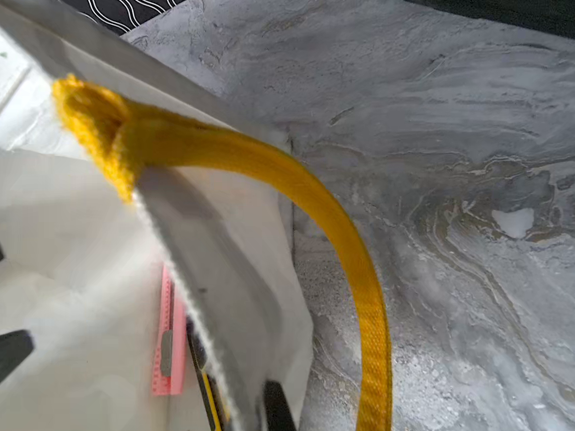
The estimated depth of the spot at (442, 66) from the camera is 26.4 cm.
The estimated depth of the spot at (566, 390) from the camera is 19.3 cm.
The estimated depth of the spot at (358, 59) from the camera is 30.1 cm.
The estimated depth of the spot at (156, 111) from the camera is 8.1 cm.
